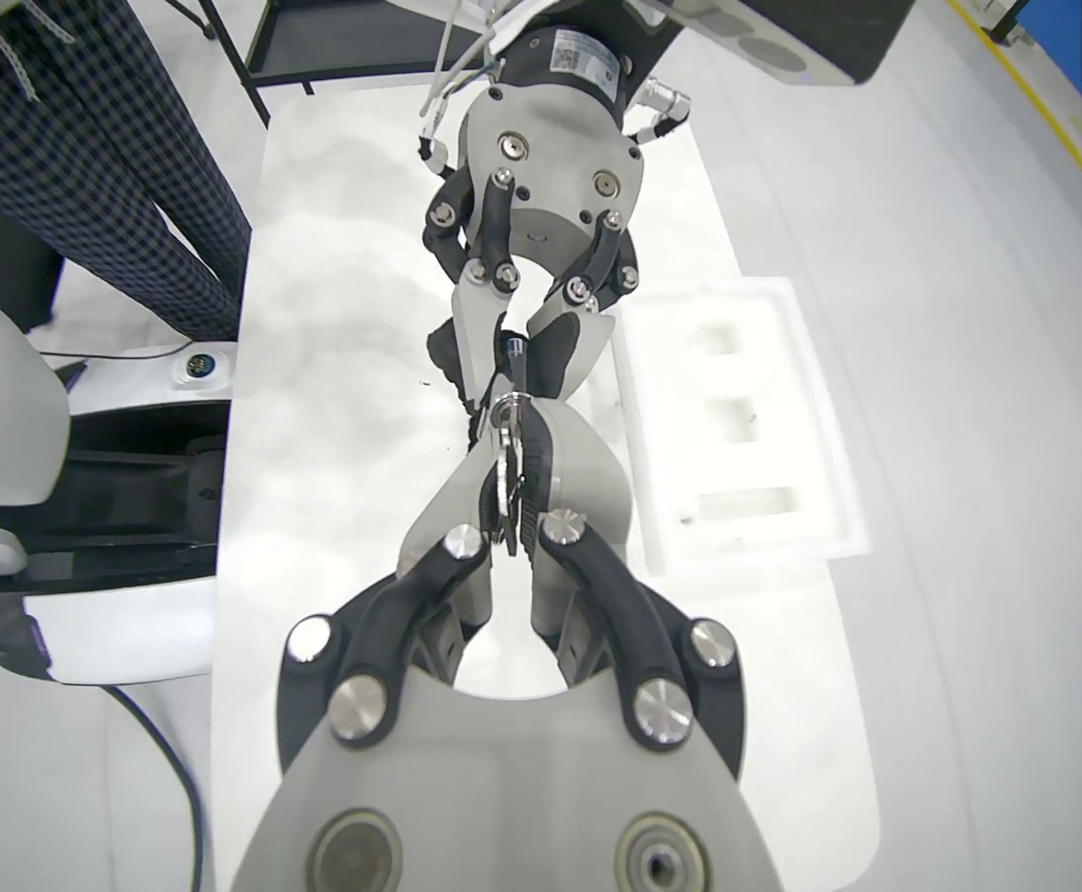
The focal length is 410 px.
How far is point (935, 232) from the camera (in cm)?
129.8
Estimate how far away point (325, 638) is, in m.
0.069
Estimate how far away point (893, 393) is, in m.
1.122
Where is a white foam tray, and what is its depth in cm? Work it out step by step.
Pixel: (734, 437)
Edges: (715, 284), (758, 563)
Span in pixels = √((758 - 715)² + (563 - 284)²) = 282 px
True span ≈ 29.3 cm
Depth = focal length · true span / span in pixels = 410 · 29.3 / 282 = 42.6 cm
